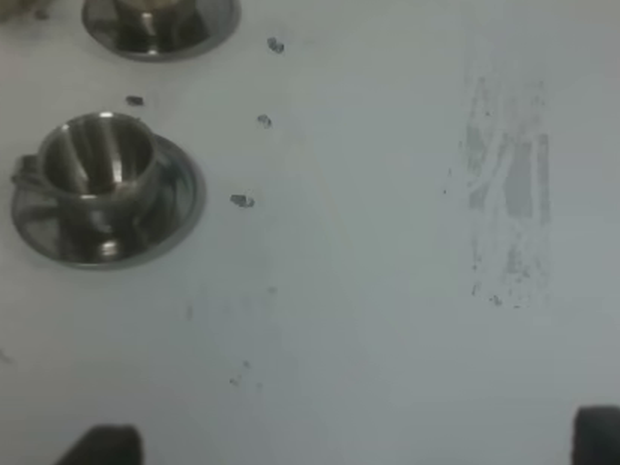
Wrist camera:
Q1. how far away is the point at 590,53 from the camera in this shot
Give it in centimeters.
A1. 55.5 centimeters

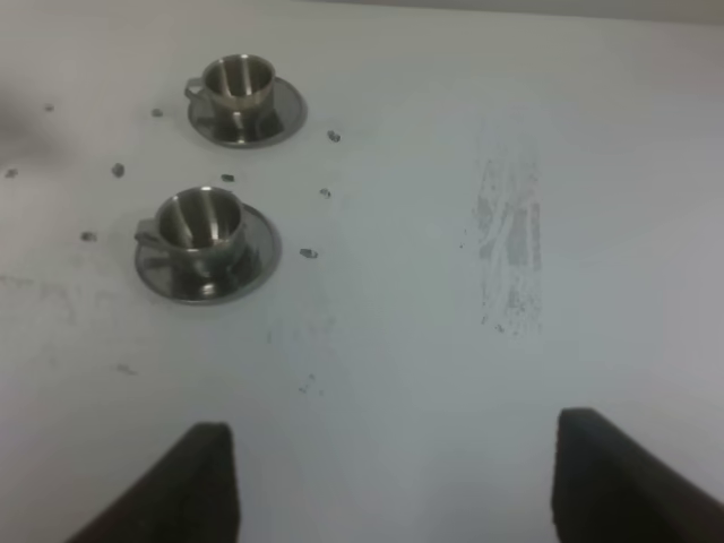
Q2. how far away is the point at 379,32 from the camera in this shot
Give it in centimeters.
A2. 66.8 centimeters

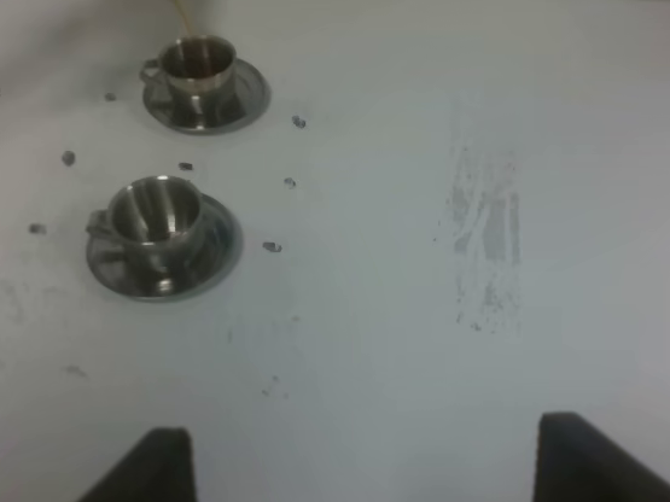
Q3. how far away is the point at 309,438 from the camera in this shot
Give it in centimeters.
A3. 38.7 centimeters

